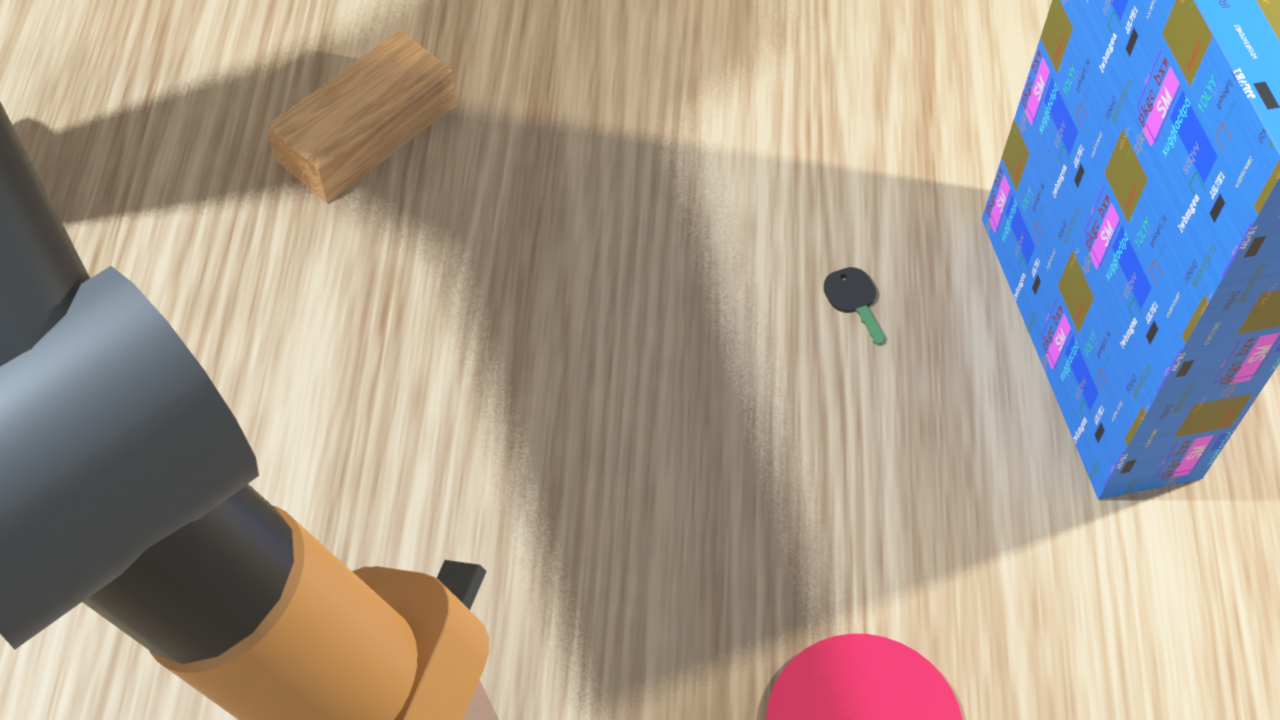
From the viewpoint of this photo, the surface at 169,175 is 96.5cm away.
The z-distance from the camera to the key at 853,297 is 92.1cm.
The distance from the camera to the surface at 809,281 is 93.1cm.
